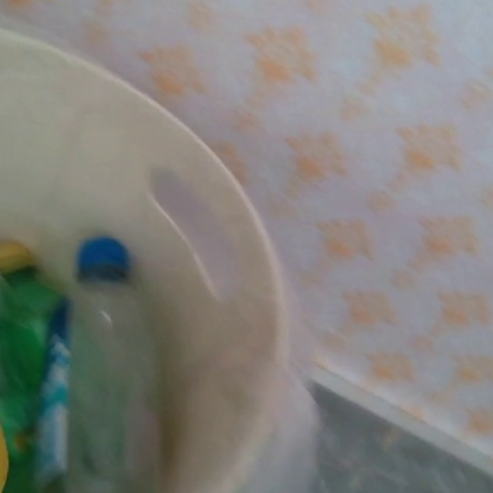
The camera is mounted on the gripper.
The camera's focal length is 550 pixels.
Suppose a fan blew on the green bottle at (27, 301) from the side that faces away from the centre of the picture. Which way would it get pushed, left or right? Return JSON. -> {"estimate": "right"}
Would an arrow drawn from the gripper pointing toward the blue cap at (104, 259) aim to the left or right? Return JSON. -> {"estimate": "left"}
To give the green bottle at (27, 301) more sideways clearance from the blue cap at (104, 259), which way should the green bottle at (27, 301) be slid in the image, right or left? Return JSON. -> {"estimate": "left"}
